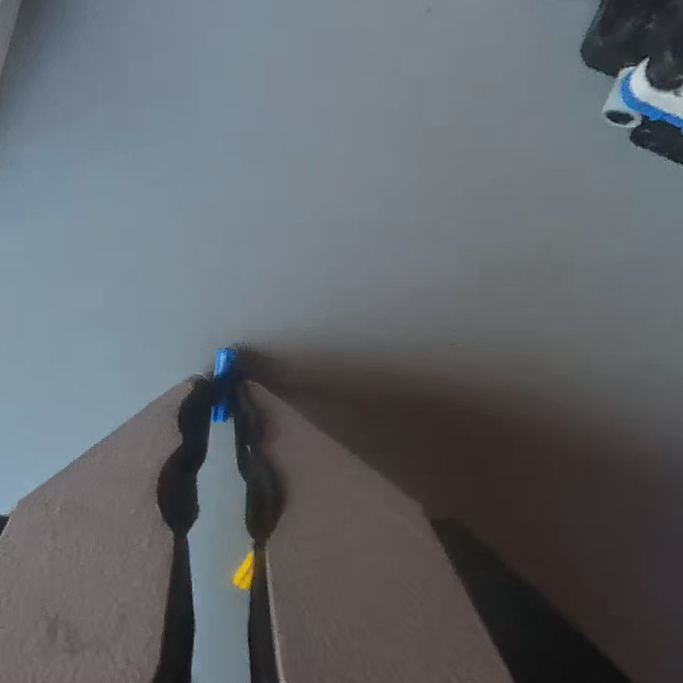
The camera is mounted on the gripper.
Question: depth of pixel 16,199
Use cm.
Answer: around 15.0 cm

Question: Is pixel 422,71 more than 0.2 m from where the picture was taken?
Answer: no

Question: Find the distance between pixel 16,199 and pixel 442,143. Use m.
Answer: around 0.092 m

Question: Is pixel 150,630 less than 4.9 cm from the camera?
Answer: no

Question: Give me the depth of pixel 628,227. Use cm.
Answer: around 16.1 cm

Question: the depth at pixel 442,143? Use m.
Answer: around 0.158 m

